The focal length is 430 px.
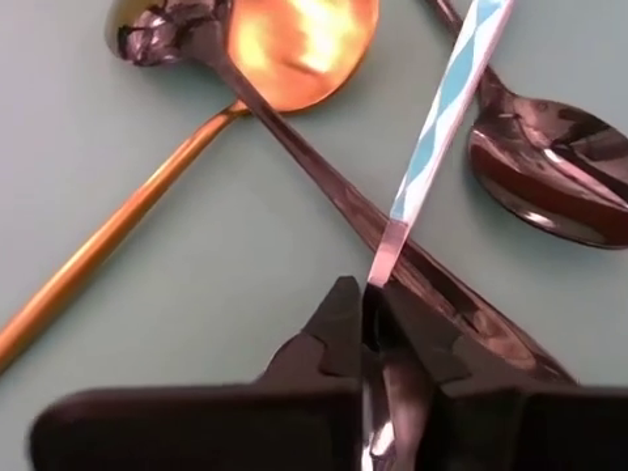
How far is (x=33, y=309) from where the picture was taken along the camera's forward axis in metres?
0.118

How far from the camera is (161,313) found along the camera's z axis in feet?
0.391

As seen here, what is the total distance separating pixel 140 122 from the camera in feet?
0.455

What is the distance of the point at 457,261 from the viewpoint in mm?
112

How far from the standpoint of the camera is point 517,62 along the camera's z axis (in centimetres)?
12.6

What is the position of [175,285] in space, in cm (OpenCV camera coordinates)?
(-3.9, 1.4, 12.1)

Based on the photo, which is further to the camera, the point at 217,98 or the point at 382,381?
the point at 217,98

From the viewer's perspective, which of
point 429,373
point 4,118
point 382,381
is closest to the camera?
point 429,373

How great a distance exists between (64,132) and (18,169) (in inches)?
0.75

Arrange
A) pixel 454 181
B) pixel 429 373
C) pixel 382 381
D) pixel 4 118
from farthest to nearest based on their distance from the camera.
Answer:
pixel 4 118 > pixel 454 181 > pixel 382 381 > pixel 429 373

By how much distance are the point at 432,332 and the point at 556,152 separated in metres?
0.058

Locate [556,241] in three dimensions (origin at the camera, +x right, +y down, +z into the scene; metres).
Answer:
(0.065, 0.002, 0.110)

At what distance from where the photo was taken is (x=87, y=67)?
0.149 metres

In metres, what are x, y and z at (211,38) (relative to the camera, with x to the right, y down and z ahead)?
(-0.031, -0.059, 0.127)

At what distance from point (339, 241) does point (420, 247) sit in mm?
22

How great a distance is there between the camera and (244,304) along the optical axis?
0.117m

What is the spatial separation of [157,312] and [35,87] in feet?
0.316

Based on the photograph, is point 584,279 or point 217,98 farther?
point 217,98

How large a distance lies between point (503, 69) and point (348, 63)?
0.048 meters

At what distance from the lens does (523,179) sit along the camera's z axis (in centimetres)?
9.9

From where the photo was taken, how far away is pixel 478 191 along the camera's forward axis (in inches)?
4.60

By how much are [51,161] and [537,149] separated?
0.145 meters
